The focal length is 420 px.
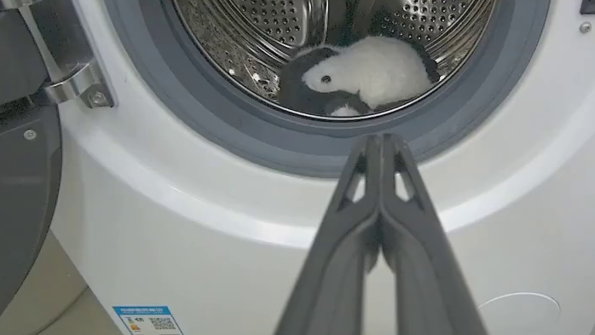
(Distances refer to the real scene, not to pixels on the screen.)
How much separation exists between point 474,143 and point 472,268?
154mm

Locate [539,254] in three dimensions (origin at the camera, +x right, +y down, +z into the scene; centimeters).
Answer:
(25.6, 9.7, 41.8)

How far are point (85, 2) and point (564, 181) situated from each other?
0.43 metres

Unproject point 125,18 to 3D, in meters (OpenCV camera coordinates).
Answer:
(-0.132, -0.117, 0.346)

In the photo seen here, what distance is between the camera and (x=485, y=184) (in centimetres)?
39.3

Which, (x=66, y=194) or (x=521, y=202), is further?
(x=66, y=194)

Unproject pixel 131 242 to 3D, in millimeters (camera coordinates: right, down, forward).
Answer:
(-168, 76, 486)

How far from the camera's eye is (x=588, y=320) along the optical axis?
48.9 cm

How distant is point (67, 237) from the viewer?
49.6 cm

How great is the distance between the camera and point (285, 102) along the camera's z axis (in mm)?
513

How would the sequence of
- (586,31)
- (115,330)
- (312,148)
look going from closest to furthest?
1. (586,31)
2. (312,148)
3. (115,330)

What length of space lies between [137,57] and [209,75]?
0.285 feet

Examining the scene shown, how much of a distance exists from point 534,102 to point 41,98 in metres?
0.40

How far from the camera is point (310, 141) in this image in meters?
0.43

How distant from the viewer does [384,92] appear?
1.763ft

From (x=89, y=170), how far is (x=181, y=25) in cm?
15.8

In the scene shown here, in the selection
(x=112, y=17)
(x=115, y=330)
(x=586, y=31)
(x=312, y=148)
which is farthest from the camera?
(x=115, y=330)

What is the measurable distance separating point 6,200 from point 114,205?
0.10 meters

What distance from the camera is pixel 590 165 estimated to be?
0.34 m

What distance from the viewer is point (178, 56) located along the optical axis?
0.40 metres

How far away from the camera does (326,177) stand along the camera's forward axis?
0.42m

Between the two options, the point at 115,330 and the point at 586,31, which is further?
the point at 115,330

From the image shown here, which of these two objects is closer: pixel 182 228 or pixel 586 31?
pixel 586 31
